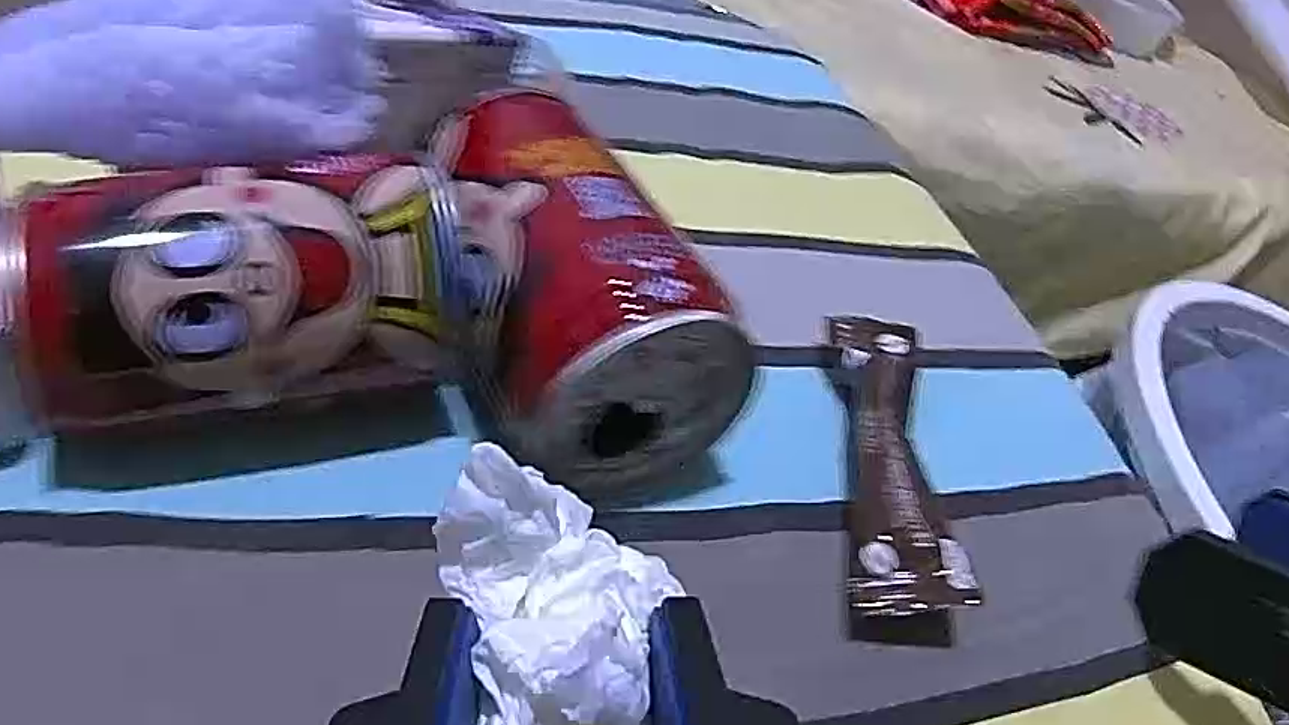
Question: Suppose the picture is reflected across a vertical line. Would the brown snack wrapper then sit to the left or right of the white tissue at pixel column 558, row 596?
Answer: left

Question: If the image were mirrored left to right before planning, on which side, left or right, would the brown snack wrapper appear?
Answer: left

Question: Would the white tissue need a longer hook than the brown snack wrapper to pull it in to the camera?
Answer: no

